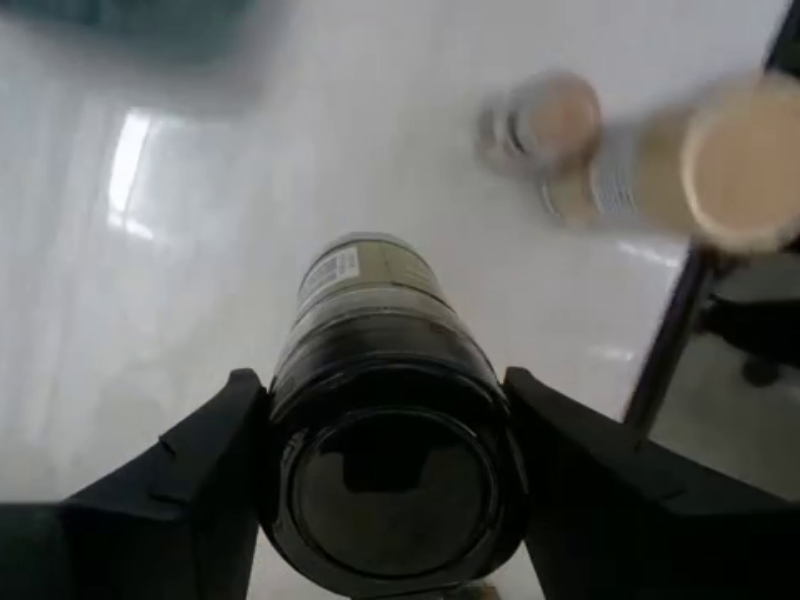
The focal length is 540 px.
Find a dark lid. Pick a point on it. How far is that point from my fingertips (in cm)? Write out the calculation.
Where the fingertips would meet: at (378, 399), depth ≈ 11.0 cm
Dark lid: at (392, 415), depth ≈ 7.5 cm
Ahead = object depth - fingertip depth = 7.5 - 11.0 = -3.5 cm
Right of the fingertips ≈ -0.1 cm
Down from the fingertips ≈ -0.4 cm
Distance = √(ahead² + right² + down²) = √((-3.5)² + (-0.1)² + (-0.4)²) = 3.5 cm
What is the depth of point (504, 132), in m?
0.27
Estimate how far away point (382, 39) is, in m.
0.28
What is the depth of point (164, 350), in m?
0.30
